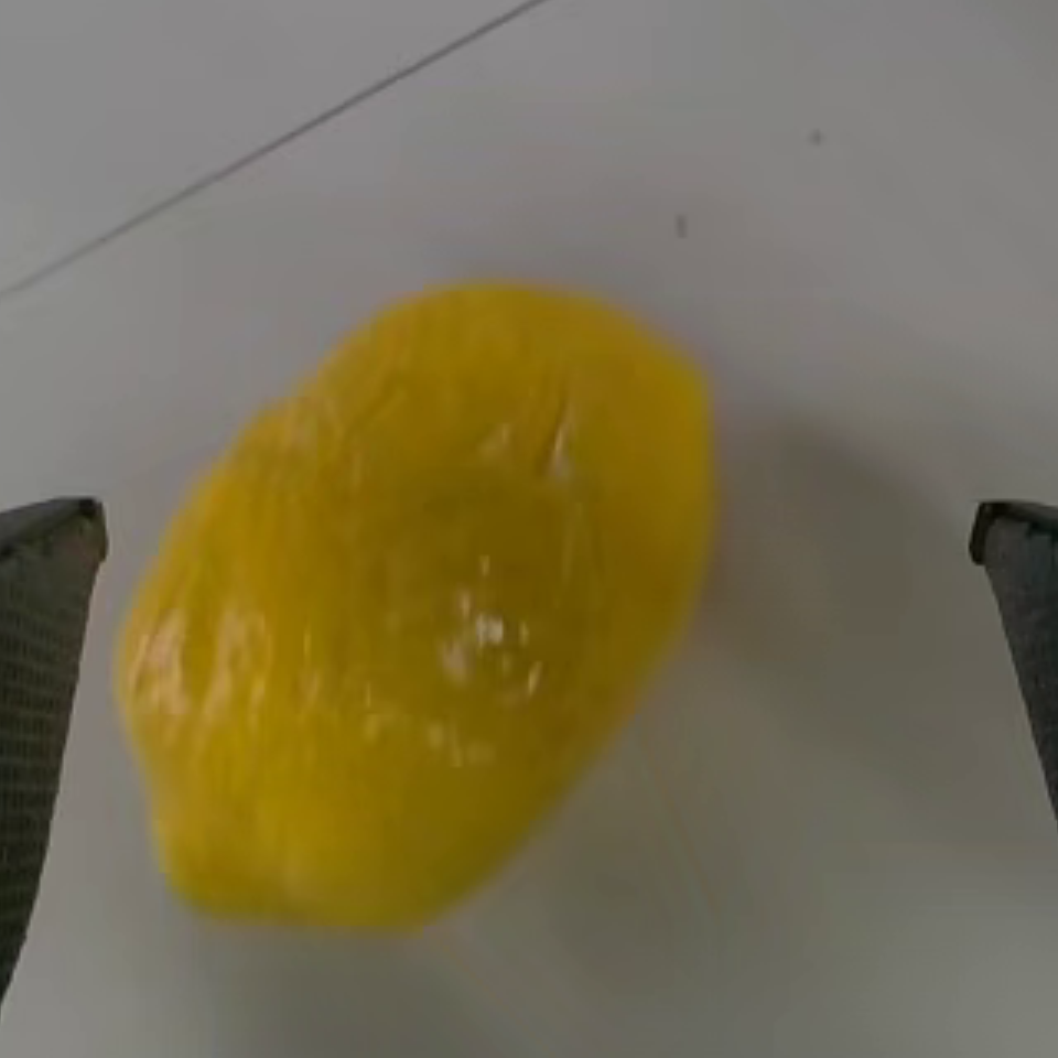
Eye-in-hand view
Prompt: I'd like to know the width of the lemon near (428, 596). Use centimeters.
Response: 4.7 centimeters

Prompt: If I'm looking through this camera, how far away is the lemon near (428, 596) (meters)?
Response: 0.120 meters

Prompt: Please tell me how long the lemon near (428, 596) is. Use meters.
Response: 0.072 meters

